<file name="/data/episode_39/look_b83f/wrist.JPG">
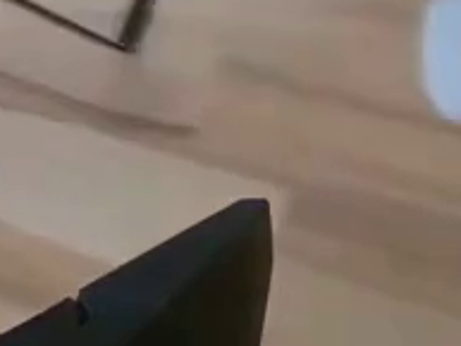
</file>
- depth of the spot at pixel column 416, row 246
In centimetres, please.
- 21.9 centimeters
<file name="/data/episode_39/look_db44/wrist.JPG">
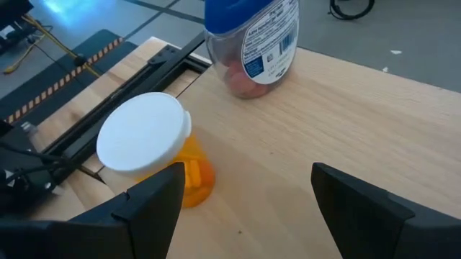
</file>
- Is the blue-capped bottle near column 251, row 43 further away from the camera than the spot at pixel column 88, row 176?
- no
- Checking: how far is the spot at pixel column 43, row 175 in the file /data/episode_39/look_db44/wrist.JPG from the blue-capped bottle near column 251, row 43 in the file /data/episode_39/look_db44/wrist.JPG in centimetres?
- 40.0 centimeters
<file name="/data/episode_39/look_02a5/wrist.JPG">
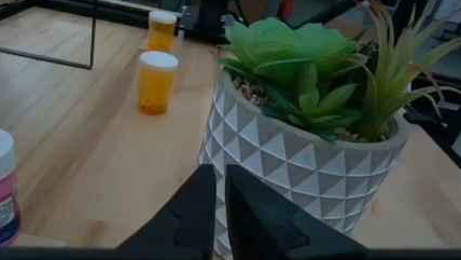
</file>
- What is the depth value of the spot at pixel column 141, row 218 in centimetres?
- 28.0 centimeters
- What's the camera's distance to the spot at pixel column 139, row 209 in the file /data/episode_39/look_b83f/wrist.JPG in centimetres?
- 29.8 centimeters
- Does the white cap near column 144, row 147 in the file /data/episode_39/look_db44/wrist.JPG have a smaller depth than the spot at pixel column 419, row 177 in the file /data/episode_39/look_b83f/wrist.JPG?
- yes
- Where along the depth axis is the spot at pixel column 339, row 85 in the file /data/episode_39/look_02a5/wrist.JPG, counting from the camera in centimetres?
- 22.3 centimeters
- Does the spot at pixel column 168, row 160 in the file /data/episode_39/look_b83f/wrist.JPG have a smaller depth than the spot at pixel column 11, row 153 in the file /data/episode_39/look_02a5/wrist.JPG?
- no
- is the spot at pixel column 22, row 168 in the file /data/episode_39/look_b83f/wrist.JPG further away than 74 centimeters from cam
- no
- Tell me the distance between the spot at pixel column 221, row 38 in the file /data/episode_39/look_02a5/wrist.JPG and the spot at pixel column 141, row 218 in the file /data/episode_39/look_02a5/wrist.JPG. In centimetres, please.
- 50.5 centimeters
